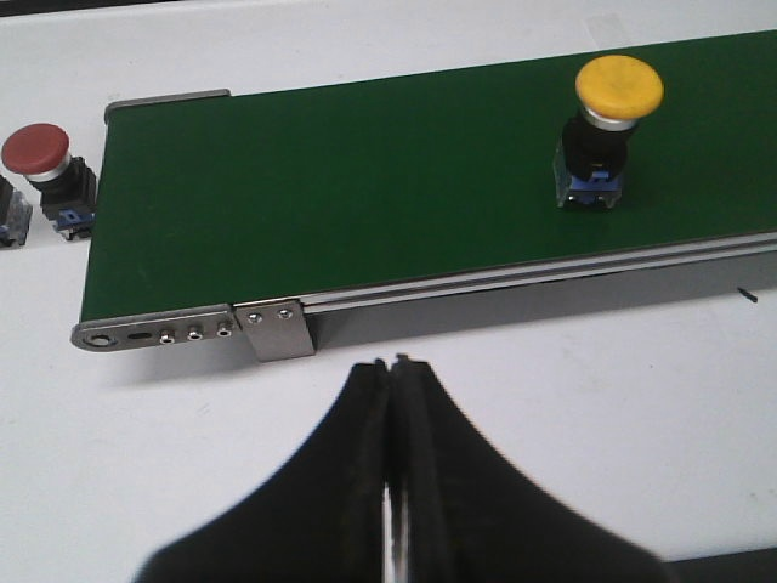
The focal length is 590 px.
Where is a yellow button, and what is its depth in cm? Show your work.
Pixel: (619, 85)
Edge pixels: (575, 82), (663, 92)
Size in the image = sqrt((663 - 575)**2 + (92 - 82)**2) = 89 px
True size ~ 3.9 cm
Depth = focal length * true size / size in the image = 590 * 3.9 / 89 = 25.9 cm
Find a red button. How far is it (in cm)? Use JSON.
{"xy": [37, 148], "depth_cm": 35.6}
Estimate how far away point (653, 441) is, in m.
0.33
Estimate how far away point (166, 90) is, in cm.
48.4
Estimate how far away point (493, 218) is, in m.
0.33
